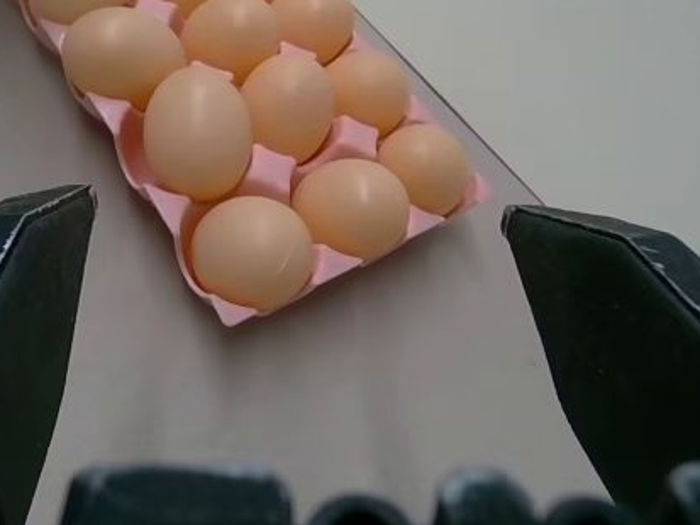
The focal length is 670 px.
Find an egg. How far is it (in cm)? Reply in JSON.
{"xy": [253, 253], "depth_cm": 21.5}
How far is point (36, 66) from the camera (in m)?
0.305
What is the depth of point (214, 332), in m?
0.236
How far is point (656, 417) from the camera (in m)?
0.067
